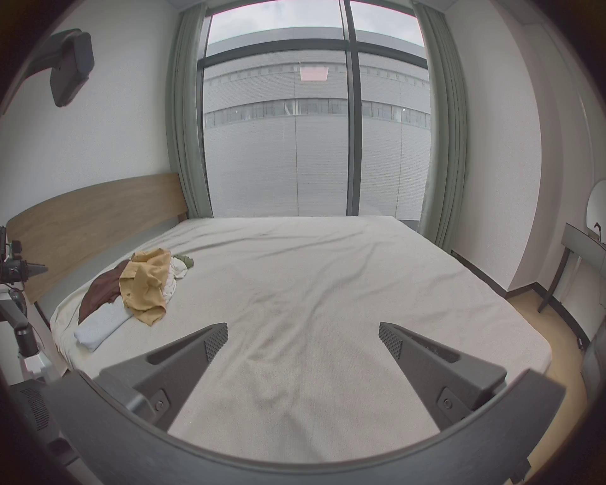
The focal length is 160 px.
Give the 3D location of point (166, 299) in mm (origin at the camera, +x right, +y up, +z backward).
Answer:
(-464, -192, -443)

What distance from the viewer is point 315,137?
1.286 metres

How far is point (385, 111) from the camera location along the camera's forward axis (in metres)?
1.072

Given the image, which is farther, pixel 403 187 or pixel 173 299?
pixel 403 187

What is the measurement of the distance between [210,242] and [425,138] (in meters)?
1.914

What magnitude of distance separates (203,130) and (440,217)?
2394 mm

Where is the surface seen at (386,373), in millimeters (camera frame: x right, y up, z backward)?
(169, -260, -252)

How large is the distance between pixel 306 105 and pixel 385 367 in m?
1.726

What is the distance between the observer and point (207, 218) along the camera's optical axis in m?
1.437

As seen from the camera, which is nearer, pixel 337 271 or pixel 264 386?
pixel 264 386

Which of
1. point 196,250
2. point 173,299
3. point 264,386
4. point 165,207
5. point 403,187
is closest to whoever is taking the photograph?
point 264,386

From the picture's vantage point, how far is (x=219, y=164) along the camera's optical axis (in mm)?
1369

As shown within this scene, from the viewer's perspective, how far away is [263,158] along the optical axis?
53.38 inches

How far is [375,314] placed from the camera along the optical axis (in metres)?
0.395

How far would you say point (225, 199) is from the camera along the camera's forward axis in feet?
4.847

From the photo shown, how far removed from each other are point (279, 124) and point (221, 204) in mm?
923

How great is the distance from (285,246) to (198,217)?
1.138 metres

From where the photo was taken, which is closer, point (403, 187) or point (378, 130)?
point (378, 130)

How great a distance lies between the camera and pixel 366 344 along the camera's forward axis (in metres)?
0.315

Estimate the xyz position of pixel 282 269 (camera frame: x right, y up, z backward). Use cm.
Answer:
(-7.7, -10.1, -62.5)

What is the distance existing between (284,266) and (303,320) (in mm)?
283

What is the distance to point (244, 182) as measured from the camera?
1.429 m

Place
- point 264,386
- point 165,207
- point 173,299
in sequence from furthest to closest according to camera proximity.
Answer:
point 165,207 > point 173,299 > point 264,386
